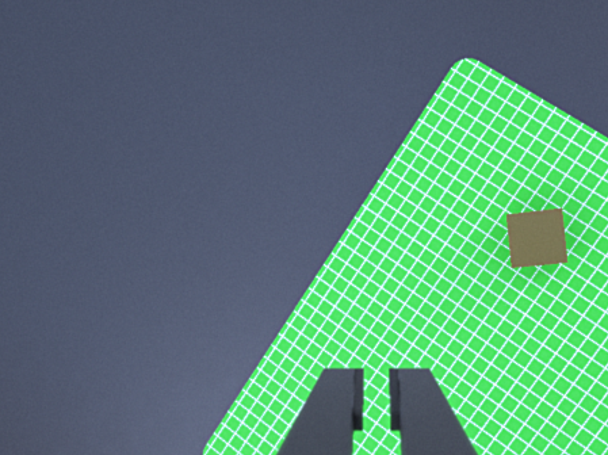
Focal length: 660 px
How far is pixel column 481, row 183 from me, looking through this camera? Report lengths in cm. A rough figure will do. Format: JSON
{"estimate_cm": 43}

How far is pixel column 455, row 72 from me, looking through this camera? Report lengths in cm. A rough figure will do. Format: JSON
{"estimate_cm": 44}

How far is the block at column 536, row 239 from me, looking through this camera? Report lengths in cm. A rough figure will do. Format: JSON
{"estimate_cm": 39}

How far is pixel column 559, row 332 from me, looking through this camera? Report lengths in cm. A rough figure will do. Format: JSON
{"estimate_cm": 41}

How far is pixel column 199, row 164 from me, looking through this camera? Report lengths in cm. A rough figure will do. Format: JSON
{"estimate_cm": 50}

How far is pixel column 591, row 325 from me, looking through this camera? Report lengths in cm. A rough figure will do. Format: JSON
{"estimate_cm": 41}

